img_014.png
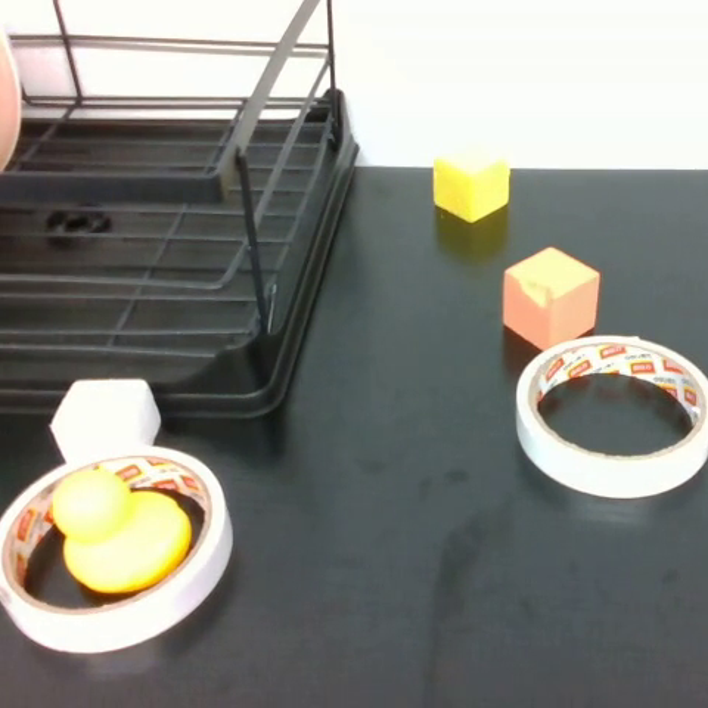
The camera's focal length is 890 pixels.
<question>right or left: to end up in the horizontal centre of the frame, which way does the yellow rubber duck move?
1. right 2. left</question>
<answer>1.</answer>
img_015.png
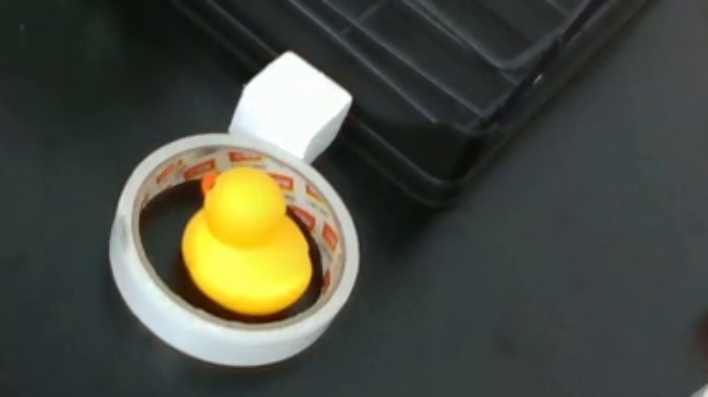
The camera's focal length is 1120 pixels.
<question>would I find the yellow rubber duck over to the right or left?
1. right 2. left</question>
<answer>2.</answer>
